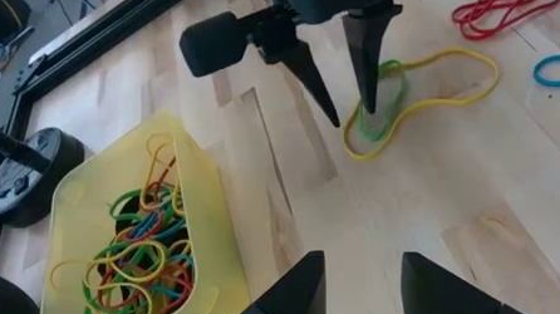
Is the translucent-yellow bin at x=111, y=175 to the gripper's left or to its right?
My answer: left.
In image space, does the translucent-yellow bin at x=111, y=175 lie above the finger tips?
Yes.
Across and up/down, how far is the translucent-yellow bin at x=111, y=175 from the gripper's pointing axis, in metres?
Move the gripper 0.204 meters left and 0.048 meters down.
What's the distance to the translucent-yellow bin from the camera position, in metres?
Estimated at 0.360 meters.
